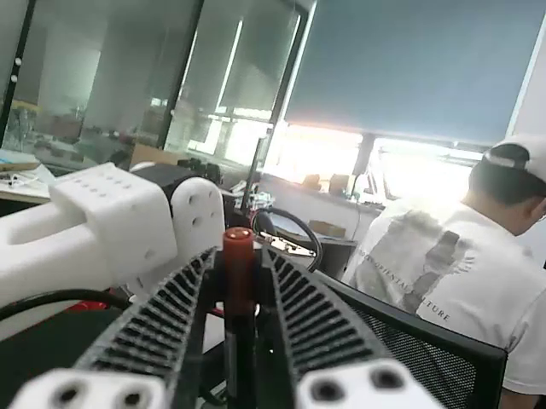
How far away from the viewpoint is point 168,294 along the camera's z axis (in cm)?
10.6

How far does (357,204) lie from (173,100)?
5.625ft

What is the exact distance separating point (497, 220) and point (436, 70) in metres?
2.238

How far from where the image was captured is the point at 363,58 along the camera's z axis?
3129 millimetres

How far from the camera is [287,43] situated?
3780mm

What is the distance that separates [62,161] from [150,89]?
859 millimetres

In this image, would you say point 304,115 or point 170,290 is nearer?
point 170,290

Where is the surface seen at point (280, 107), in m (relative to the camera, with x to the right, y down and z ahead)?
(0.114, -0.902, 3.788)

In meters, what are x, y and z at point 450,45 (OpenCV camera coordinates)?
(1.255, -1.063, 2.676)

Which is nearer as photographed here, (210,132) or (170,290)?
(170,290)

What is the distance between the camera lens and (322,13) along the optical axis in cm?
354.5

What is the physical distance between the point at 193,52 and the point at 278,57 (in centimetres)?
89.8

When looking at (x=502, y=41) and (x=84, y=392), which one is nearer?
(x=84, y=392)

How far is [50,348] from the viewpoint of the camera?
0.547 meters

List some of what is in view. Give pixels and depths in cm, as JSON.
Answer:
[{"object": "red-capped pen", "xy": [238, 245], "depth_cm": 12.9}]

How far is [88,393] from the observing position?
0.231 feet

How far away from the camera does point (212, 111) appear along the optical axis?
346.2 centimetres

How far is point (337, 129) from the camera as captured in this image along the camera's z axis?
3205 mm
